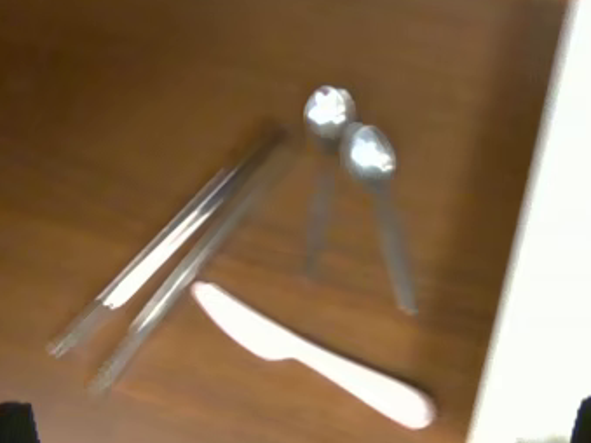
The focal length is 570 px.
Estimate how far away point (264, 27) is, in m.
0.467
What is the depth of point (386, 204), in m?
0.406
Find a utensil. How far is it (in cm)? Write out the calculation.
Position in the image: (255, 332)
Edges: (198, 300), (432, 421)
Apparent size = √((432 − 198)² + (421 − 300)²) = 263 px
True size ≈ 17.4 cm
Depth = focal length × true size / apparent size = 570 × 17.4 / 263 = 37.7 cm
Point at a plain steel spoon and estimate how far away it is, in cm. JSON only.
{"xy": [332, 109], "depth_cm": 41.7}
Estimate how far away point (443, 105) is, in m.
0.427
